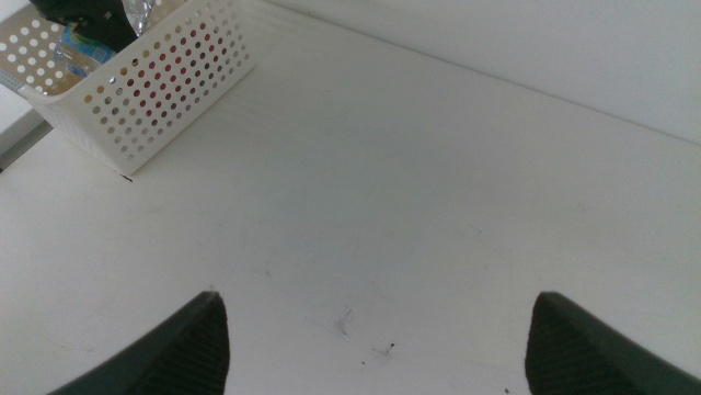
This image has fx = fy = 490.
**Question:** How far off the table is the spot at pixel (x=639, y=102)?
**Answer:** ~0.032 m.

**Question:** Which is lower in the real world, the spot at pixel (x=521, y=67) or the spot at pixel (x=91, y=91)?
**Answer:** The spot at pixel (x=521, y=67).

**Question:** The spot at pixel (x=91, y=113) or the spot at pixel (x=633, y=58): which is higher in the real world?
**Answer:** The spot at pixel (x=91, y=113).

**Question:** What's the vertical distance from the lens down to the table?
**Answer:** ~0.444 m.

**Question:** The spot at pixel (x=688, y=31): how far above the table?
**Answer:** ~0.131 m.

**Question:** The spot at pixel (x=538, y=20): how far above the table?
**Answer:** ~0.098 m.

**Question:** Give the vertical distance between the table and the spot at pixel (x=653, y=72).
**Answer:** ~0.075 m.

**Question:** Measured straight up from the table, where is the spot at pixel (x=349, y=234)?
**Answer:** ~0.000 m.

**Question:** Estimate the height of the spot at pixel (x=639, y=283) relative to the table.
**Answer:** ~0.000 m.

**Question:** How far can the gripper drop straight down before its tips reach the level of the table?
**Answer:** ~0.329 m.

